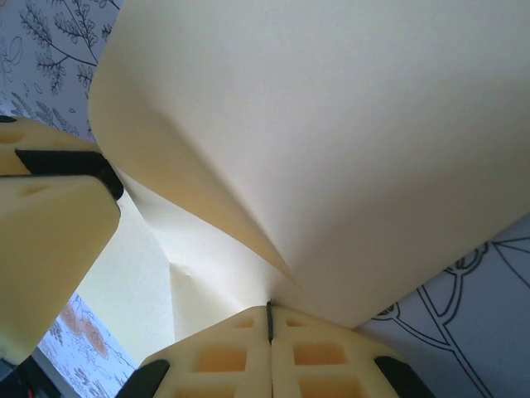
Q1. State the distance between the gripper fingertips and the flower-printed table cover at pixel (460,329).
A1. about 49 millimetres

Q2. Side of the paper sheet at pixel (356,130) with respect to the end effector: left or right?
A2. right

